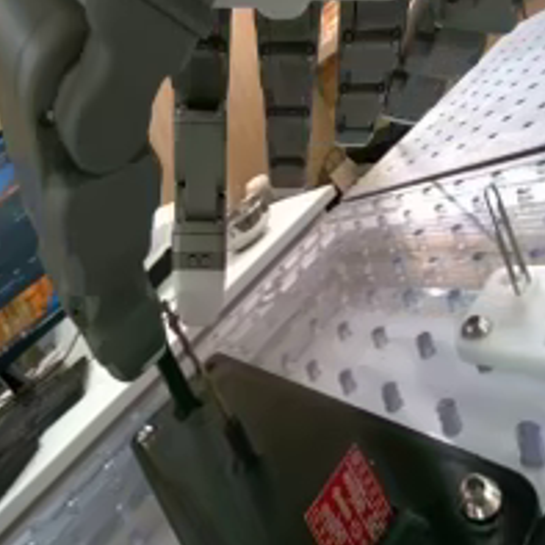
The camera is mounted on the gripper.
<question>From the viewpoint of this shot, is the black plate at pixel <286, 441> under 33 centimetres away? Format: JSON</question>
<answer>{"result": true}</answer>
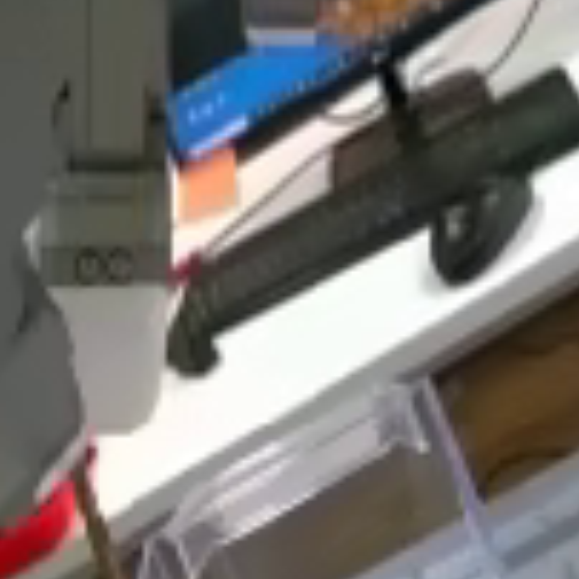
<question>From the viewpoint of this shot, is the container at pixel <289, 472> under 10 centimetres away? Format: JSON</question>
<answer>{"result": false}</answer>
